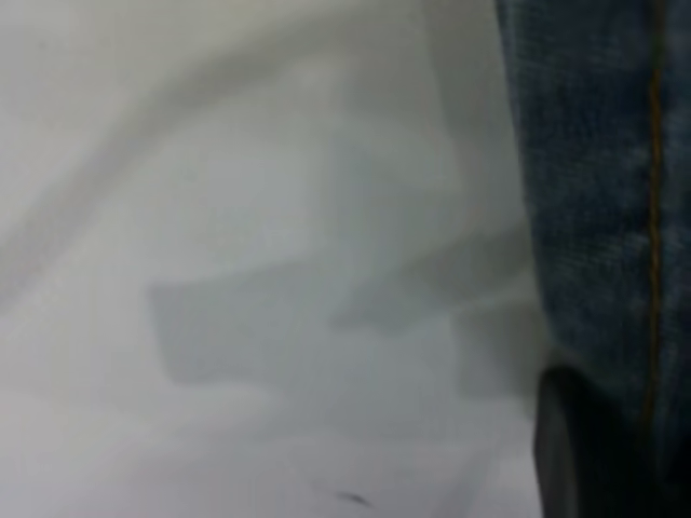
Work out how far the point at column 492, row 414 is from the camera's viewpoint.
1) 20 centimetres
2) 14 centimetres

2)

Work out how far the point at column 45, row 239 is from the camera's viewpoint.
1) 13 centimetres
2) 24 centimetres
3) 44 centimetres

1)

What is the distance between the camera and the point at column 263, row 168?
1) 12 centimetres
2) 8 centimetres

1)

